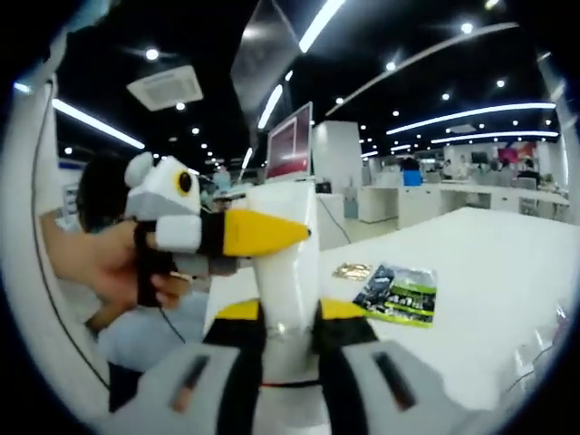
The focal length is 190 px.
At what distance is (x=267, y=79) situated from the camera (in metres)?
0.541

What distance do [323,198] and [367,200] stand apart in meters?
1.822

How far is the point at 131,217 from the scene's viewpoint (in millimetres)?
139

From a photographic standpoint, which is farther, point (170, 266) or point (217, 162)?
point (217, 162)

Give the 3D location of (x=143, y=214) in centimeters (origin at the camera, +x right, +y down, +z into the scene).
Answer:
(-13.9, -0.2, 14.0)

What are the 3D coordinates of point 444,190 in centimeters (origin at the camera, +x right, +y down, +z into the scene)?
(195.0, -32.6, 182.2)

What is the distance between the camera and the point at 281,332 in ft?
0.308

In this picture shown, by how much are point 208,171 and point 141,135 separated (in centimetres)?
222.7

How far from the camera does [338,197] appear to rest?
6.644 ft

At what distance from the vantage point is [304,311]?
96mm

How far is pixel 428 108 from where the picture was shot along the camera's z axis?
10.161 ft

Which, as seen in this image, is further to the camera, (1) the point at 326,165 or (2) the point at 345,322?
(1) the point at 326,165

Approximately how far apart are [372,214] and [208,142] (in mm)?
4591

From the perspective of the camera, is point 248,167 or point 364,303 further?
point 248,167

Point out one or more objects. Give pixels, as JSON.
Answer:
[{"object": "white bench", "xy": [489, 272]}]

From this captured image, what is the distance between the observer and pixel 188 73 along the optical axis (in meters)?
1.606

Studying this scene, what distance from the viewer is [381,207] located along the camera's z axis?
340.3 centimetres

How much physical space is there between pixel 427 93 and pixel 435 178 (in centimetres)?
196.4
